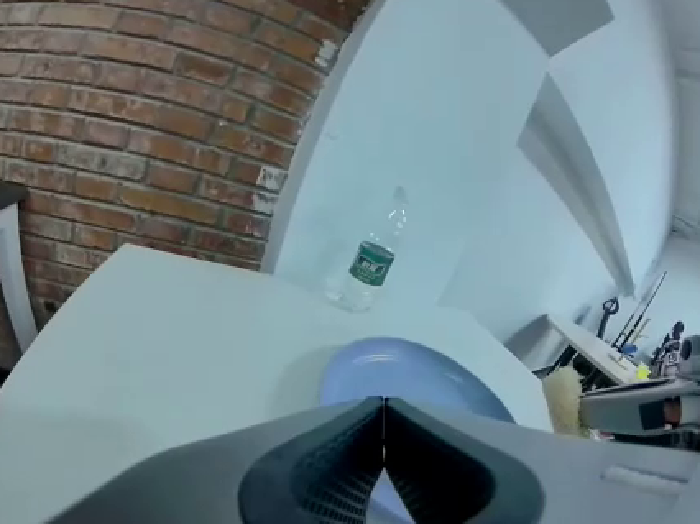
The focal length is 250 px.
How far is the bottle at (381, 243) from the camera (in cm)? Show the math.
Actual size: about 21.0 cm
Edge pixels: (349, 309), (405, 196)
Size in pixels = sqrt((405 - 349)^2 + (309 - 196)^2) = 126 px
Distance = focal length * actual size / size in pixels = 250 * 21.0 / 126 = 41.7 cm
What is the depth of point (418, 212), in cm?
48.8
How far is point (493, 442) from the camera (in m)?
0.06
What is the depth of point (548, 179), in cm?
90.0
